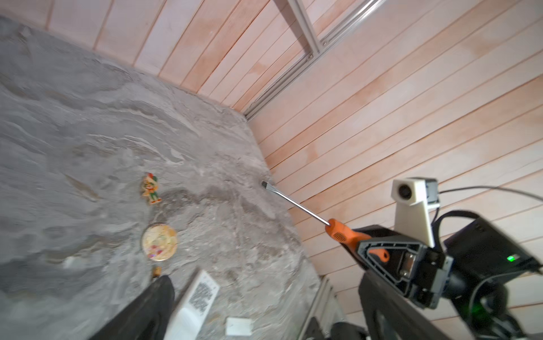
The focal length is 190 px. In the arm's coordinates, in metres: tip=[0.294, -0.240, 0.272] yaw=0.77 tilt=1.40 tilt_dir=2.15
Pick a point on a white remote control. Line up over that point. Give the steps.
White remote control: at (189, 314)
Where the gripper would land: below the image
Gap right in the image ≈ 0.100 m
Gap up in the image ≈ 0.052 m
Image right, in the arm's axes = (cos(yaw), sin(yaw)) = (cos(0.77), sin(0.77)) = (0.718, 0.696)
Image up, in the arm's axes = (-sin(yaw), cos(yaw)) = (-0.696, 0.718)
Move = gap right × image right + gap up × image up = 0.100 × (0.718, 0.696) + 0.052 × (-0.696, 0.718) = (0.036, 0.107) m
Target = tip + move = (0.294, -0.240) + (0.036, 0.107) = (0.330, -0.133) m
Length of the move = √(0.036² + 0.107²) = 0.113 m
Lined up before the move (within 0.02 m)? 0.113 ≥ 0.02, so no
